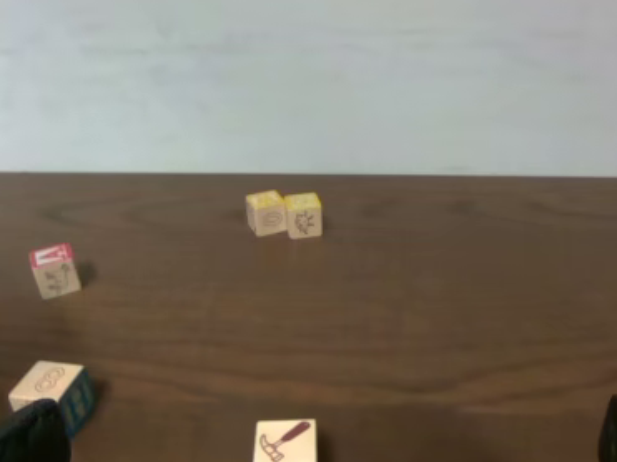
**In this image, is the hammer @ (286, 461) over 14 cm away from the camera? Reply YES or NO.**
YES

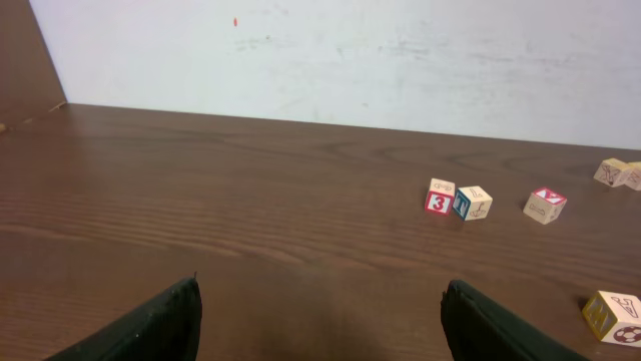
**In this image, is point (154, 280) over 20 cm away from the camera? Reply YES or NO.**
YES

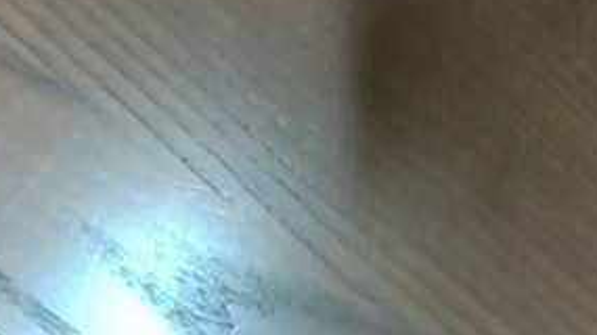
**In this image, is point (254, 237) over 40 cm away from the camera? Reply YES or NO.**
NO

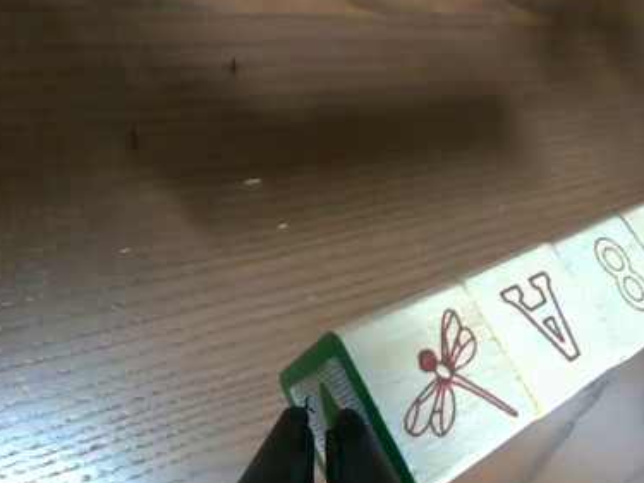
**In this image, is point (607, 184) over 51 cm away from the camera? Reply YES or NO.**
NO

